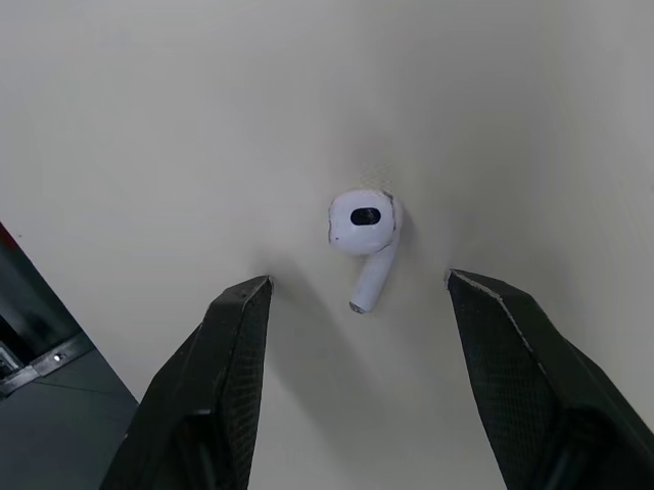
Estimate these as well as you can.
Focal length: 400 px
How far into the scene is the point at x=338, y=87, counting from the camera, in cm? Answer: 8.9
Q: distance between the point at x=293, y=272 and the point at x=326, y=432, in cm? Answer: 5.0
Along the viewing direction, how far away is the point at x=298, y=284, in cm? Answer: 10.4
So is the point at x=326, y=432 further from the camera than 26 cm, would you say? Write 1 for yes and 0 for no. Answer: 0
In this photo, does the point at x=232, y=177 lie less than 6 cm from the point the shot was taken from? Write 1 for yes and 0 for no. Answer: 0
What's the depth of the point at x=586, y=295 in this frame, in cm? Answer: 10.3
